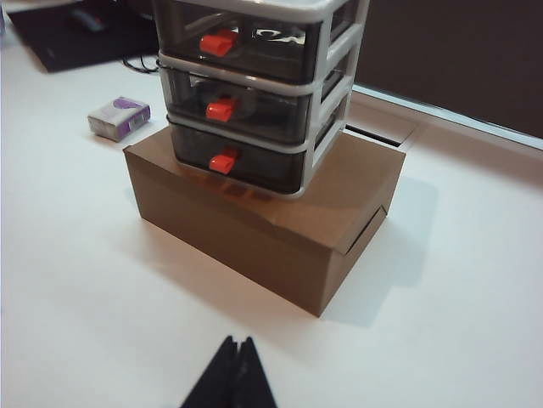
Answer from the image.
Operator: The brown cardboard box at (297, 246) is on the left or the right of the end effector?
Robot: right
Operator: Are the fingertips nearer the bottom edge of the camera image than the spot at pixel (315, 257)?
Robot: yes
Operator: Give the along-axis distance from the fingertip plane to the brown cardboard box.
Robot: approximately 7.5 in
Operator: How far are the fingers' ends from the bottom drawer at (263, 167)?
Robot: approximately 9.4 in
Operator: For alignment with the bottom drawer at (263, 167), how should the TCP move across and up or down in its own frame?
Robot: left by 0.3 in, then down by 2.5 in
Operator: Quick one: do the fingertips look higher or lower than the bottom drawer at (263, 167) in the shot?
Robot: lower
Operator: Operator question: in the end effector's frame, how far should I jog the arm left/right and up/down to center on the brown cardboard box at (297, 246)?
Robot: right by 0.9 in, then down by 4.5 in
